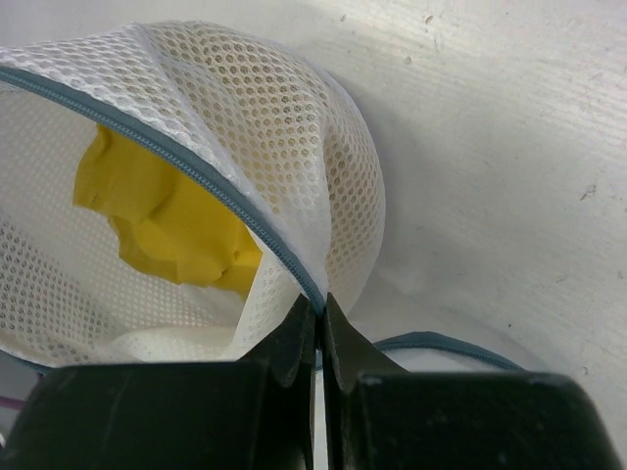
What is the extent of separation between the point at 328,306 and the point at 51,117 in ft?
0.462

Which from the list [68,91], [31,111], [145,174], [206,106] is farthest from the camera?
[145,174]

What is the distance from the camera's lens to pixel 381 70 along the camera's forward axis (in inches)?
7.32

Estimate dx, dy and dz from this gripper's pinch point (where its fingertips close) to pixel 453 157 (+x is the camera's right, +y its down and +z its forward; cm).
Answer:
(6.2, -5.7, 2.8)

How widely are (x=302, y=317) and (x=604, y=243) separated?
0.423 feet

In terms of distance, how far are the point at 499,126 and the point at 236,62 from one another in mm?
111

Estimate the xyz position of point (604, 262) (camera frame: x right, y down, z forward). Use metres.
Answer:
(0.115, 0.009, 0.155)

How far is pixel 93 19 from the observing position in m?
0.292

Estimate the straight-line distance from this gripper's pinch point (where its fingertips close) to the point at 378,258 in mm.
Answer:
67

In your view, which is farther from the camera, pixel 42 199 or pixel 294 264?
pixel 42 199

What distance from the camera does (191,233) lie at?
214mm

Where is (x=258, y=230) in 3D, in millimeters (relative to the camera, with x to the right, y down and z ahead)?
(-18, -3, 111)

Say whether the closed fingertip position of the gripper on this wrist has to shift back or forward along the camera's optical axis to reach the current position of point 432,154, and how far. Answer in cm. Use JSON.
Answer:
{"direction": "forward", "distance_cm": 3.3}

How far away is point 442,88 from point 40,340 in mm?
212

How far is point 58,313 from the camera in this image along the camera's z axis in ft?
0.586

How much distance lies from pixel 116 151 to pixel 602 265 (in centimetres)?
22.4

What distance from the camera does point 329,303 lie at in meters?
0.125

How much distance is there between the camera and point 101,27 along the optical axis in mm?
289

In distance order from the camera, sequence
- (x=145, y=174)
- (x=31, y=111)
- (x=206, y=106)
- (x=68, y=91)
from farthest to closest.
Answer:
(x=145, y=174)
(x=31, y=111)
(x=206, y=106)
(x=68, y=91)

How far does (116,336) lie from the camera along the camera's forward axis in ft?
0.630

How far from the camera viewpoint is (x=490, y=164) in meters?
0.170

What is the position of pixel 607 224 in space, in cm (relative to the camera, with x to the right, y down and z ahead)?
(11.4, -0.7, 15.2)

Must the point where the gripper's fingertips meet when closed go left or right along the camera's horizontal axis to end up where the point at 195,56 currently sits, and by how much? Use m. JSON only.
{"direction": "left", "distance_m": 0.041}

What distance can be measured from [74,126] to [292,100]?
0.102 metres

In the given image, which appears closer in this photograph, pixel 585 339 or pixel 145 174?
pixel 585 339

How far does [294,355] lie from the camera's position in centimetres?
8.3
